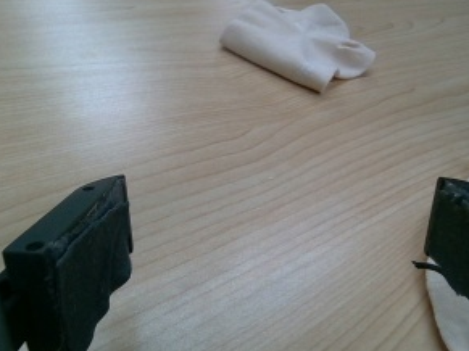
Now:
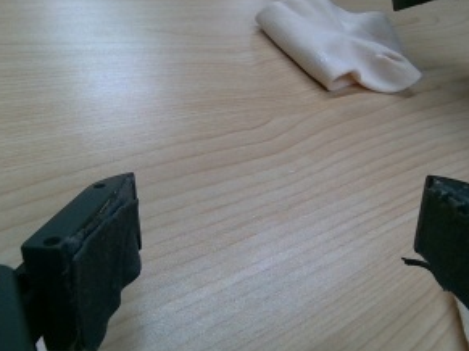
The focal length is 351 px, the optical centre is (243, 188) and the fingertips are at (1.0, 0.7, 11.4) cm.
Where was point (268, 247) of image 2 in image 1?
[250, 249]
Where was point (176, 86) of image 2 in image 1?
[159, 102]
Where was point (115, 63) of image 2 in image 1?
[100, 83]
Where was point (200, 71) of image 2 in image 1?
[182, 87]
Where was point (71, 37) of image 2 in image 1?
[58, 60]
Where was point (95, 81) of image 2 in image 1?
[82, 101]
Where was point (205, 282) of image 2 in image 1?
[191, 285]
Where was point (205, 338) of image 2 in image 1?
[192, 337]
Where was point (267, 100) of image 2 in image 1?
[247, 111]
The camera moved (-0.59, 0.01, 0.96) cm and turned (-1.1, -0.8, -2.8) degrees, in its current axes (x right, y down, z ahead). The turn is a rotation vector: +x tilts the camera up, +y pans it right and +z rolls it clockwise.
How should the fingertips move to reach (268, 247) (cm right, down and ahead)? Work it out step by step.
In image 1: (250, 249)
Lens distortion: small
Corrected for the turn = (250, 249) rotated by (1.1, 0.8, 2.8) degrees = (252, 242)
Shift in x = 252 - 268 = -16 px
Pixels from centre = 252 - 243 = 9 px
Depth = (focal length * move right - pixels from centre * move ahead) / shift = (351 * (-0.59) - 9 * 0.96) / (-16) = (-207.09 - 8.64) / (-16) = -215.73 / (-16) = 13.5 cm
Right of the camera = (x - centre x) * depth / focal length = (268 - 243) * 13.5 / 351 = 1.0 cm
Down from the camera = (y - centre y) * depth / focal length = (247 - 188) * 13.5 / 351 = 2.3 cm
Offset = (right, down, depth) - fingertips = (1.0, 2.3, 13.5) - (1.0, 0.7, 11.4) = (0.0, 1.6, 2.1) cm
Between the fingers? no
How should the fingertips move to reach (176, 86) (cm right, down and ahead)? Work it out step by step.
In image 1: (159, 102)
Lens distortion: small
Corrected for the turn = (159, 102) rotated by (1.1, 0.8, 2.8) degrees = (168, 91)
Shift in x = 168 - 176 = -8 px, too small to triangulate
Depth ≈ 18.4 cm
Right of the camera = (x - centre x) * depth / focal length = (176 - 243) * 18.4 / 351 = -3.5 cm
Down from the camera = (y - centre y) * depth / focal length = (86 - 188) * 18.4 / 351 = -5.3 cm
Offset = (right, down, depth) - fingertips = (-3.5, -5.3, 18.4) - (1.0, 0.7, 11.4) = (-4.5, -6.0, 7.0) cm
Between the fingers? no
